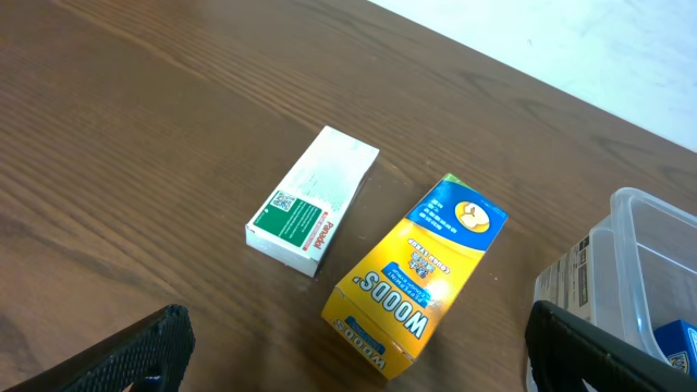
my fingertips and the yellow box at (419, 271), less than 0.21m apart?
yes
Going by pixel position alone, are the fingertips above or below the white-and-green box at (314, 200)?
below
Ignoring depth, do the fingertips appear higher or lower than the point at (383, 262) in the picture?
lower
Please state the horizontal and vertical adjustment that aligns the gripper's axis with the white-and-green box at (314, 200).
0.026m left / 0.038m down
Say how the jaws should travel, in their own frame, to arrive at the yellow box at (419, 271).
0.041m right / 0.061m down / 0.100m forward
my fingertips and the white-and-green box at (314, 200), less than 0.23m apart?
yes
